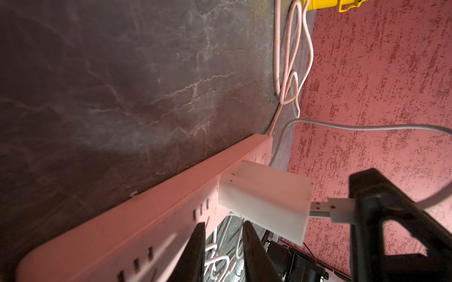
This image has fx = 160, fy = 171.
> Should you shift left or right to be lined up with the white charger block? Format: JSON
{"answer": "right"}
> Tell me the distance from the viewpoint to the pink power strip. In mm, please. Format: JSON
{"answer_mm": 73}
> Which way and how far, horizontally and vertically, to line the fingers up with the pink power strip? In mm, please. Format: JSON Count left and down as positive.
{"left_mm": 41, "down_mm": -24}
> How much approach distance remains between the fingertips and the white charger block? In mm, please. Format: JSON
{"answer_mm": 8}
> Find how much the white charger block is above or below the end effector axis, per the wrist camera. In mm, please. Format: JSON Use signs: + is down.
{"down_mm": -12}
